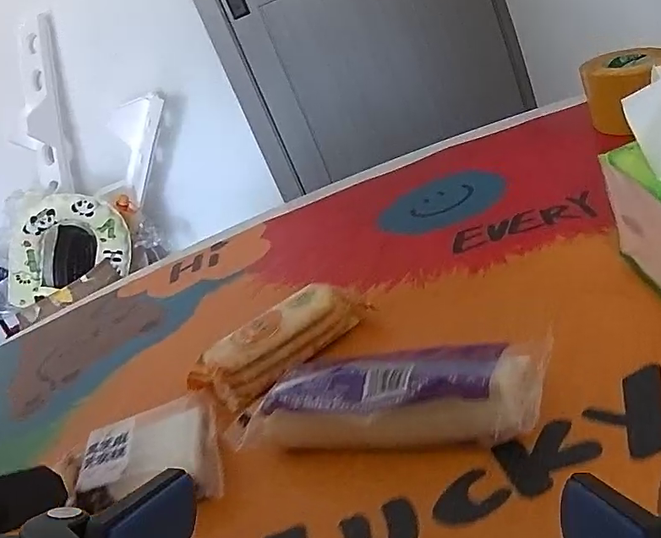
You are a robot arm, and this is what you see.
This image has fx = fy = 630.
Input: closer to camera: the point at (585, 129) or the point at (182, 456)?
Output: The point at (182, 456).
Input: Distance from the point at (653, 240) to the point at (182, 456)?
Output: About 22.7 cm.
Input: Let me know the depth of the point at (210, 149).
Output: About 192.2 cm.
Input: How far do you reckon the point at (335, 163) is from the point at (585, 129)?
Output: About 153.6 cm.
